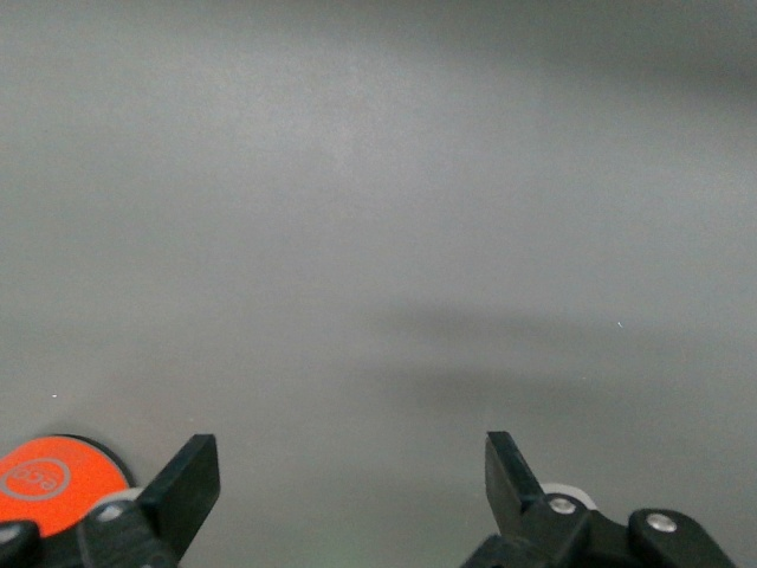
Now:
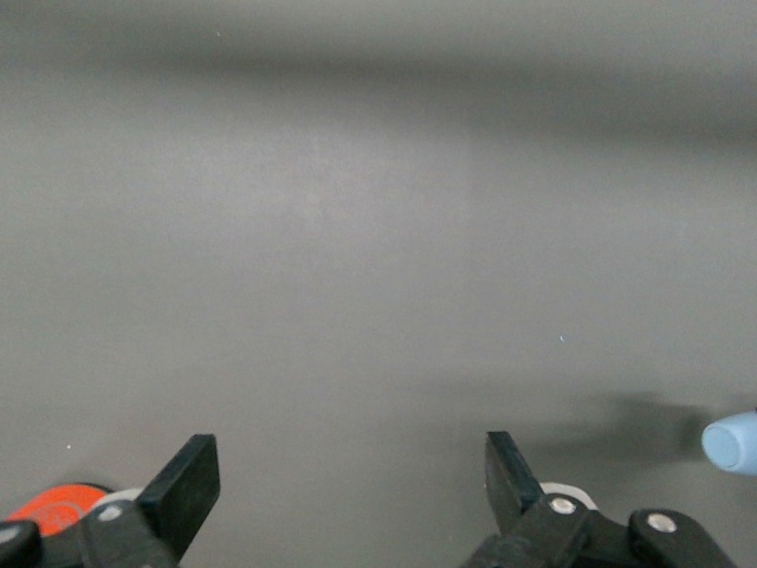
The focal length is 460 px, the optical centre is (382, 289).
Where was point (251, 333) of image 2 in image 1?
[262, 287]
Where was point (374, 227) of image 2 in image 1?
[416, 175]
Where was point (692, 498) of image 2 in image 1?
[737, 508]
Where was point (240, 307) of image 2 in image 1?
[251, 256]
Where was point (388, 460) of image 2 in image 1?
[407, 440]
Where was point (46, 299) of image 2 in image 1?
[25, 230]
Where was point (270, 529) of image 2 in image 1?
[272, 499]
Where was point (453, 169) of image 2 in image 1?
[519, 111]
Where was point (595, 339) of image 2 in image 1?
[659, 327]
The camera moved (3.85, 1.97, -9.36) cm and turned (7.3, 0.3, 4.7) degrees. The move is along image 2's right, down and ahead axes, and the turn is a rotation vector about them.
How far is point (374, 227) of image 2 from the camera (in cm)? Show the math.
Match in image 1: (416, 175)
Lens distortion: small
Without the rotation = (416, 175) rotated by (-7.3, -0.3, -4.7) degrees = (406, 233)
Parallax in x = 406 - 374 = 32 px
Pixels from centre = 406 - 382 = 24 px
Depth = (focal length × move right - pixels from centre × move ahead) / parallax = (460 × 3.85 - 24 × (-9.36)) / 32 = (1771 - (-224.64)) / 32 = 1995.64 / 32 = 62.4 cm
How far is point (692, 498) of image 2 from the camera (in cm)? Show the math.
Match in image 1: (737, 508)
Lens distortion: small
Without the rotation = (737, 508) rotated by (-7.3, -0.3, -4.7) degrees = (778, 551)
Parallax in x = 778 - 692 = 86 px
Pixels from centre = 778 - 382 = 396 px
Depth = (focal length × move right - pixels from centre × move ahead) / parallax = (460 × 3.85 - 396 × (-9.36)) / 86 = (1771 - (-3706.56)) / 86 = 5477.56 / 86 = 63.7 cm
